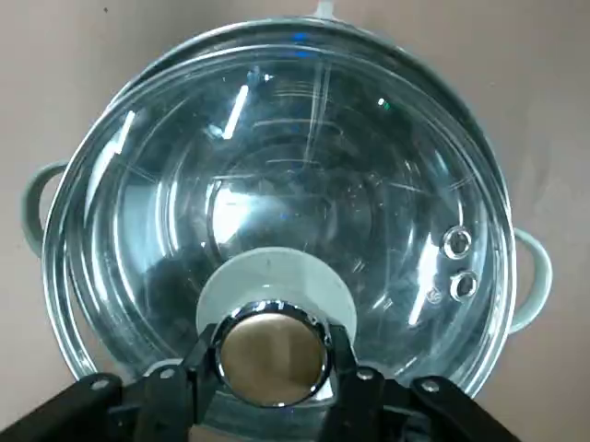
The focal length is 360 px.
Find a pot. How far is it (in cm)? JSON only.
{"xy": [298, 133], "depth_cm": 22.8}
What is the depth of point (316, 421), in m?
0.23
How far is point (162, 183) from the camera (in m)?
0.22
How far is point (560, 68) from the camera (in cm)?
29.2
